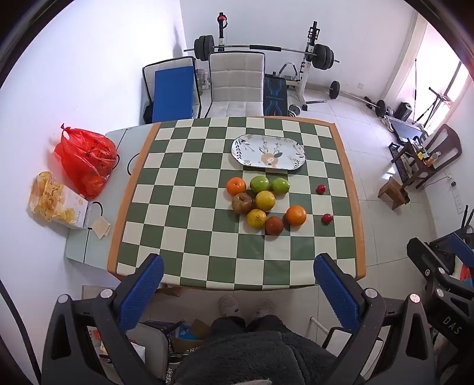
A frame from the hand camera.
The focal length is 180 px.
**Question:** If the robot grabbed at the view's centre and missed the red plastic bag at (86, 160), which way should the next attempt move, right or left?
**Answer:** left

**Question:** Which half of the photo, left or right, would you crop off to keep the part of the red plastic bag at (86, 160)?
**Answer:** right

